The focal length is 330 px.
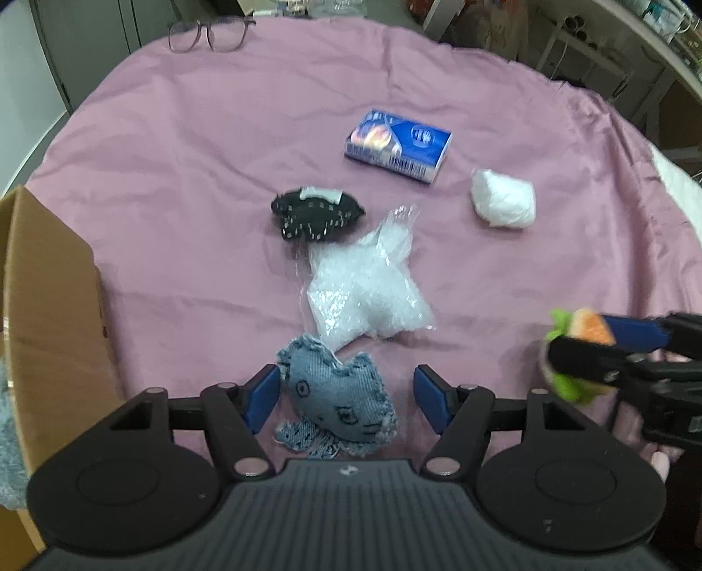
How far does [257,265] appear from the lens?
0.621ft

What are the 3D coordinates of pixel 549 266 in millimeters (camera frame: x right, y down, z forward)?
(145, -19, 202)

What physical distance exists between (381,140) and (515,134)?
0.16m

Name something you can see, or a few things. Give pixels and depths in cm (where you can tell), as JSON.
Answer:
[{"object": "blue rectangular tissue pack", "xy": [397, 145], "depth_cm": 22.1}, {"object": "wrinkled pink satin cloth", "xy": [219, 175], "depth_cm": 21.6}, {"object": "small blue denim cat-shaped plush", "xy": [335, 397], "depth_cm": 13.1}, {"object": "open brown cardboard box", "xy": [48, 316]}]

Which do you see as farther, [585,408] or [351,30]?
[351,30]

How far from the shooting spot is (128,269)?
18.2 centimetres

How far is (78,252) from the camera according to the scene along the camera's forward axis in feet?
0.46

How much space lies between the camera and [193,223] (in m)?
0.20

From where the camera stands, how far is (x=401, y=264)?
164 millimetres

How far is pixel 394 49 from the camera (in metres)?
0.31

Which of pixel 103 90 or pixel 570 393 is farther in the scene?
pixel 103 90

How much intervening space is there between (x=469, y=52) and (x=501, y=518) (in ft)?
1.67

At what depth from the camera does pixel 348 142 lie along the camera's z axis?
229 millimetres

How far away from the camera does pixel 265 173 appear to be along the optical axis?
222mm

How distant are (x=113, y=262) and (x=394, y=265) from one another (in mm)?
186

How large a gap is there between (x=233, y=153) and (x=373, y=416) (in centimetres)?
21.3

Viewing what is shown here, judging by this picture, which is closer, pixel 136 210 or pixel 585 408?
pixel 585 408

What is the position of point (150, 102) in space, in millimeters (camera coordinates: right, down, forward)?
(-203, -196, 248)
